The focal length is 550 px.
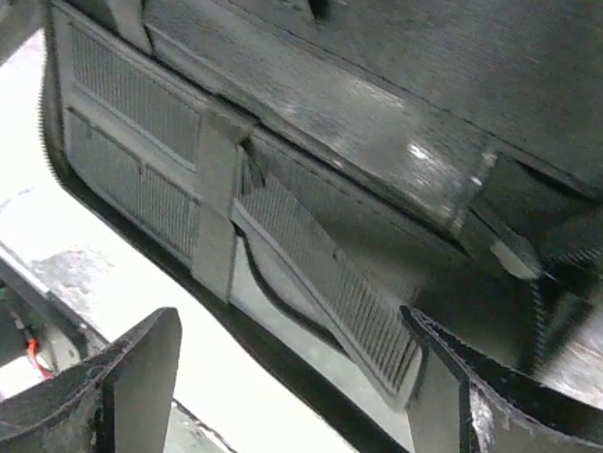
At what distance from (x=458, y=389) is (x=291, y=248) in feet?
0.253

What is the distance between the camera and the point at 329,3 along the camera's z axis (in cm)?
11.4

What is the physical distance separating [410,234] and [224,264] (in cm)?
7.8

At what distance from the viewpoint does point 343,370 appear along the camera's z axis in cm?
17.5

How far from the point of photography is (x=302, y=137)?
149 mm

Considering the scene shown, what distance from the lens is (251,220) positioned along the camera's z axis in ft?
0.567

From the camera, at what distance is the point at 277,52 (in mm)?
136

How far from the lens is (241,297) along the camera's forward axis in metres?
0.195

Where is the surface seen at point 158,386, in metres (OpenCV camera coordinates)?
(-0.033, 0.037, 0.124)

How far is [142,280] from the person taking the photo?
272 mm

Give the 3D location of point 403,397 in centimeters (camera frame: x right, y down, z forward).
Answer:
(2.6, 4.3, 13.6)

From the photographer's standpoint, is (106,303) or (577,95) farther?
(106,303)

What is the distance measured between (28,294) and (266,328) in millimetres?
280

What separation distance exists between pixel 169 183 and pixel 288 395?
3.85 inches

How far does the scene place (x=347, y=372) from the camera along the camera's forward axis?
0.569 feet

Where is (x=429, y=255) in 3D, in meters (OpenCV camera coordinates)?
(0.031, 0.007, 0.134)

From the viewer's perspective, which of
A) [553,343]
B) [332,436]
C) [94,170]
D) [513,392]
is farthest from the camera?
[94,170]

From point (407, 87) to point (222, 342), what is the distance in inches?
6.40

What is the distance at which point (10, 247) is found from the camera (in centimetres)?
40.9

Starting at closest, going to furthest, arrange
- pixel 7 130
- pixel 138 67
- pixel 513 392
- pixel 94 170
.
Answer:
pixel 513 392 < pixel 138 67 < pixel 94 170 < pixel 7 130

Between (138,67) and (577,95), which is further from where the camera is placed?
(138,67)

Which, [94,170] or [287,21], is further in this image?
[94,170]

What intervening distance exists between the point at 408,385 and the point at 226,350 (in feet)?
0.415
